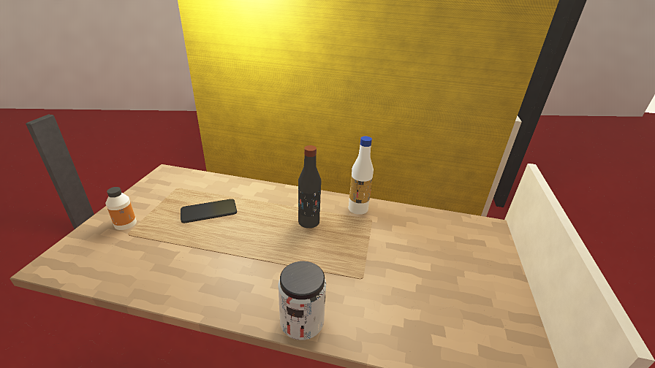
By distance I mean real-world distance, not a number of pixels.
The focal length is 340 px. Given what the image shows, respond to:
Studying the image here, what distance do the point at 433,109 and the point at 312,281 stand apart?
2.627ft

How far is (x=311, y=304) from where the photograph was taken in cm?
60.3

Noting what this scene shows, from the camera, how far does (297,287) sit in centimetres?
60.2

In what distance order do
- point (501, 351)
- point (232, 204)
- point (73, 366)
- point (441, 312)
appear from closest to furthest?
point (501, 351) < point (441, 312) < point (232, 204) < point (73, 366)

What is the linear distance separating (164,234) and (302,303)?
1.606ft

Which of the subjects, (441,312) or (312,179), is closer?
(441,312)

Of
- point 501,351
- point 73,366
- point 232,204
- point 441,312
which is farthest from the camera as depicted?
point 73,366

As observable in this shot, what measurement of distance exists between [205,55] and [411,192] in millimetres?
936

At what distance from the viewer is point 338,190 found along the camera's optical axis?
1.428 m

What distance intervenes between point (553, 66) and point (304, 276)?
2.092 m

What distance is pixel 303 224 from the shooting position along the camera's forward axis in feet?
3.066

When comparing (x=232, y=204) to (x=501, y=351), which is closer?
(x=501, y=351)

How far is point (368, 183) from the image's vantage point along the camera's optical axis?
953 mm

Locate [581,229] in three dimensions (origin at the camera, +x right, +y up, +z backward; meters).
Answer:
(1.741, -0.313, -2.336)

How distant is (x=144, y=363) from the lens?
143.3cm

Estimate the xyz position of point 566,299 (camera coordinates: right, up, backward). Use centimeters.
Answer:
(45.2, -21.8, -64.5)

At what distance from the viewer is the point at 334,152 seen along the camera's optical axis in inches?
52.62

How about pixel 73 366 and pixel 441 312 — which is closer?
pixel 441 312

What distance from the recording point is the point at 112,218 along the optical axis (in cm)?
88.3

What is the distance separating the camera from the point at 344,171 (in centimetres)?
137.1

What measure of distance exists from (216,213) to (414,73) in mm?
764

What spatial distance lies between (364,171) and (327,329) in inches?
16.59

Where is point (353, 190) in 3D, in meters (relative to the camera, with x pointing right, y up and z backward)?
(0.074, -0.018, -0.970)
